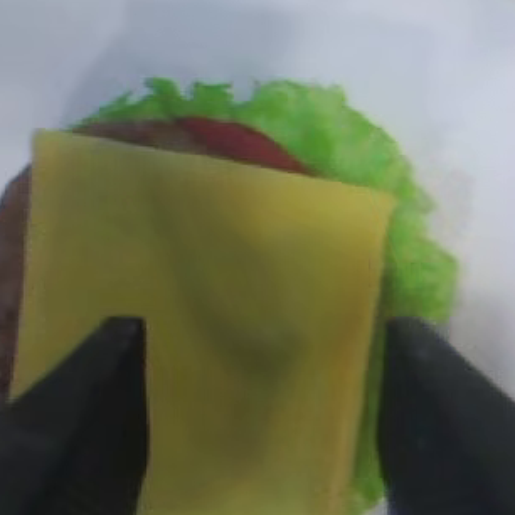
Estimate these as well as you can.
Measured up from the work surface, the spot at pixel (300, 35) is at 0 millimeters.
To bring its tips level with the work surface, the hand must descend 91 millimeters.
